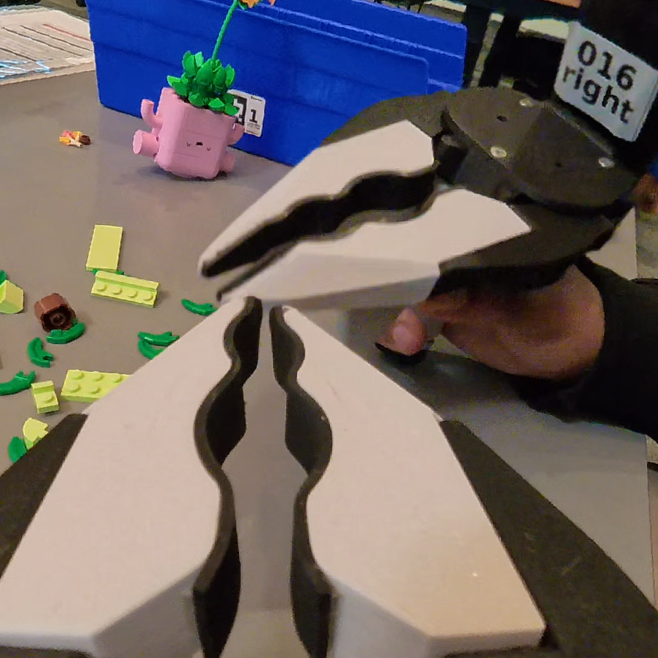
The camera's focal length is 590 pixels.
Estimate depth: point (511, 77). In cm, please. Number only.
220.2
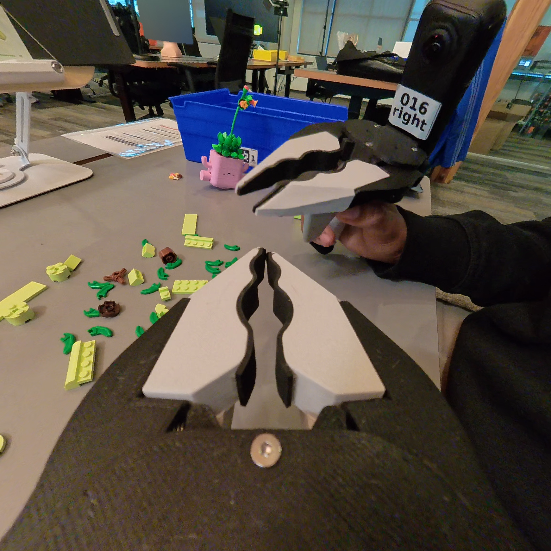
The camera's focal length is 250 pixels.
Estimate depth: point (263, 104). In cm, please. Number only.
57.6
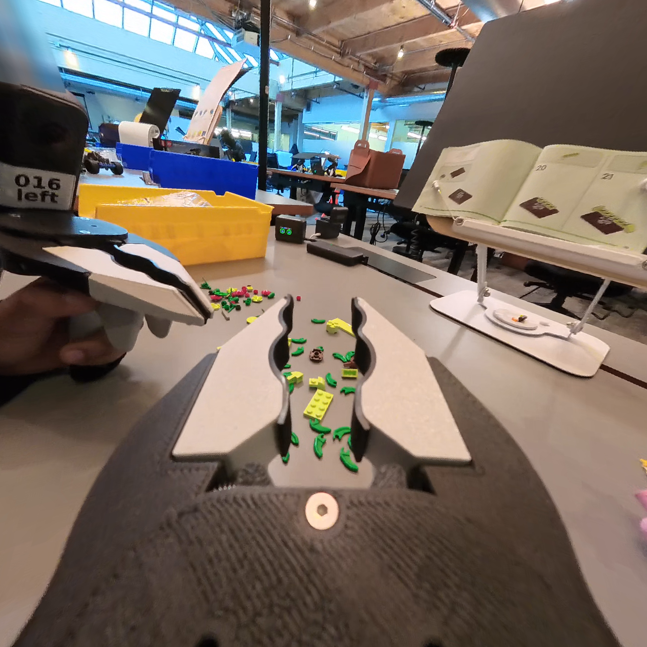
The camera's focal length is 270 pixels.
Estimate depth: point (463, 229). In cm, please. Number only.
37.8
